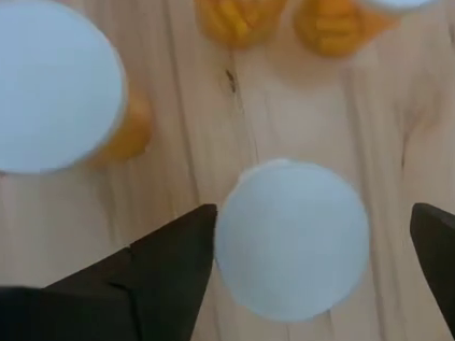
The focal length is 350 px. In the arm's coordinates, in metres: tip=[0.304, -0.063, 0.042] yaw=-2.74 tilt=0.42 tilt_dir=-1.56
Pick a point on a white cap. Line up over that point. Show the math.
White cap: pixel (292, 240)
Spot straight below the gripper: (315, 215)
Gap right in the image: about -0.010 m
Gap up in the image: about -0.006 m
Image right, in the arm's axes = (cos(yaw), sin(yaw)) = (cos(-2.74), sin(-2.74)) = (-0.920, -0.391)
Image up, in the arm's axes = (-sin(yaw), cos(yaw)) = (0.391, -0.920)
Move = gap right * image right + gap up * image up = -0.010 * (-0.920, -0.391) + (-0.006) * (0.391, -0.920) = (0.007, 0.009) m
Goal = tip + move = (0.304, -0.063) + (0.007, 0.009) = (0.311, -0.054) m
Distance to move = sqrt(0.007^2 + 0.009^2) = 0.011 m
Lined up to begin with (within 0.02 m)? 0.011 < 0.02, so yes
